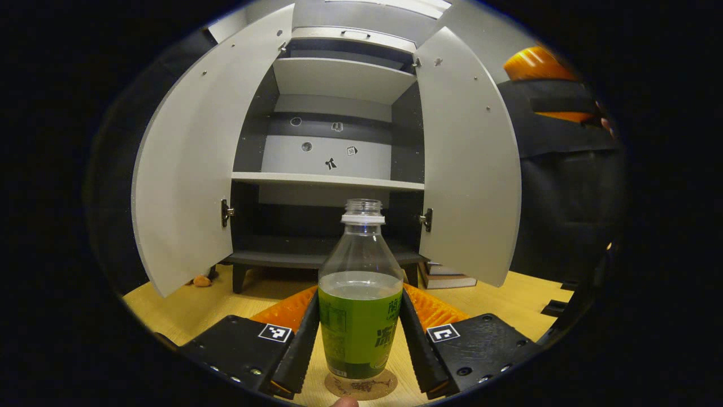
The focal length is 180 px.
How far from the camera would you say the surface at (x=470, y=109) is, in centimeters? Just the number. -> 25.6
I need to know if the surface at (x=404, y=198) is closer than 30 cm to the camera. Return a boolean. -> false
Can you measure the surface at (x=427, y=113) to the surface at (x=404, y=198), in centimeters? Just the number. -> 29.0
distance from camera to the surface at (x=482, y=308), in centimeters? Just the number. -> 29.8
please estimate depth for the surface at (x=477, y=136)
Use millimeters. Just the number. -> 254
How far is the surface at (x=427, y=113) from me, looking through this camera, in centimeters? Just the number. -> 39.8
